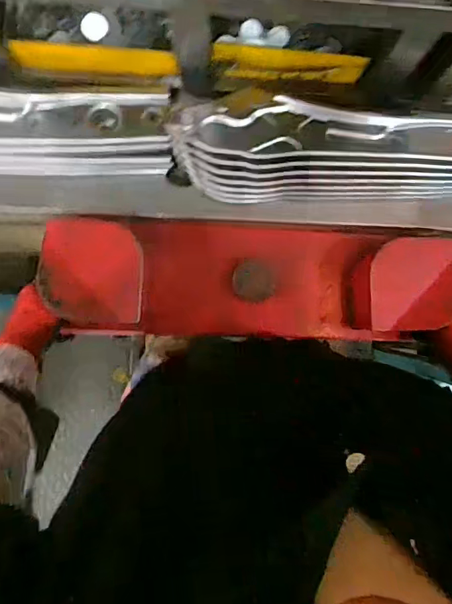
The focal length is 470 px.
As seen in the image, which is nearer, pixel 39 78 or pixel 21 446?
pixel 21 446

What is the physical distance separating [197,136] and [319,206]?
0.204m

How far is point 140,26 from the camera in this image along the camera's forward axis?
1.849 feet

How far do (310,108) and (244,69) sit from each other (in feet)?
0.322

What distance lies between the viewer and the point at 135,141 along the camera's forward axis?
24.08 inches

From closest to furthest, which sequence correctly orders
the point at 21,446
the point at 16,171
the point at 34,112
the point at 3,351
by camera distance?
the point at 21,446 < the point at 3,351 < the point at 34,112 < the point at 16,171

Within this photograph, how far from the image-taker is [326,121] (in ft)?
1.851

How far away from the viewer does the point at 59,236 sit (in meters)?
0.618

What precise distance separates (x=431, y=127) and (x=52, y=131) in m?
0.487

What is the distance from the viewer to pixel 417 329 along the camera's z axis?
623 millimetres

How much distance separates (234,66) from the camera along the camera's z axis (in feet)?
1.903

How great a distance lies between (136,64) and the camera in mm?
587

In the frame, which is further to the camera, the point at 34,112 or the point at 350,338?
the point at 350,338

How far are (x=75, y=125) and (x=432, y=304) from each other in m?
0.518

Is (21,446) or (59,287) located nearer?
(21,446)

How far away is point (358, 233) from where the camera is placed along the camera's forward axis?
25.15 inches

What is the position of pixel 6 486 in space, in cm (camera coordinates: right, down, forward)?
(-18.7, 15.6, 44.6)

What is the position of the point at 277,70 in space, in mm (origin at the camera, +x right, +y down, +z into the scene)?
(65, -296, 576)

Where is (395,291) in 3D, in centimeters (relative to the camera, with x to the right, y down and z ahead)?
(23.2, -1.5, 63.6)

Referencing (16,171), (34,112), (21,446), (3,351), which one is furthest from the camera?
(16,171)

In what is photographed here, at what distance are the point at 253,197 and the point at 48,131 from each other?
0.904 ft

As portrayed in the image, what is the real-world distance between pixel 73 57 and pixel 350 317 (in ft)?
1.640

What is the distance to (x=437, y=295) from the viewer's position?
60.8cm
